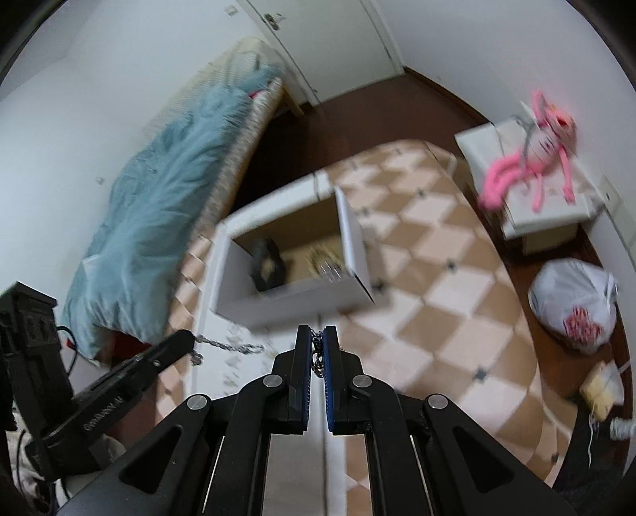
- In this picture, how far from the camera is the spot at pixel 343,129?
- ~140.9 cm.
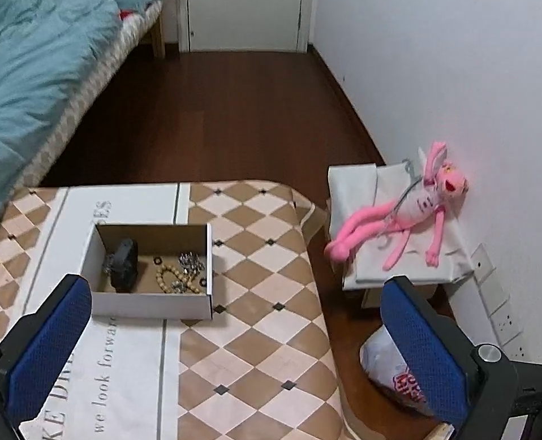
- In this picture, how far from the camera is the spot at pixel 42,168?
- ~69.1 cm.
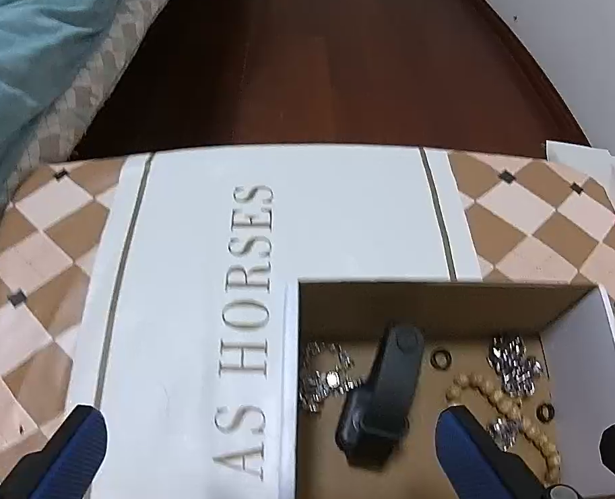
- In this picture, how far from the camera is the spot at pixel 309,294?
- ~19.4 cm.
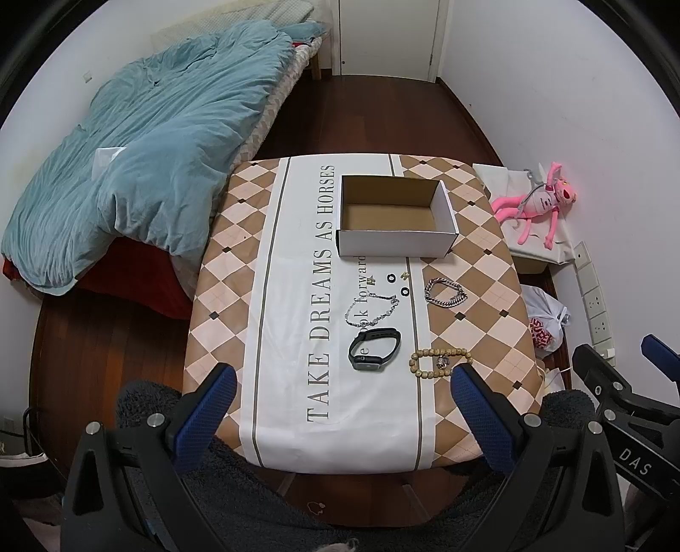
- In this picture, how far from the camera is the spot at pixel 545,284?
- ~80.9 cm.
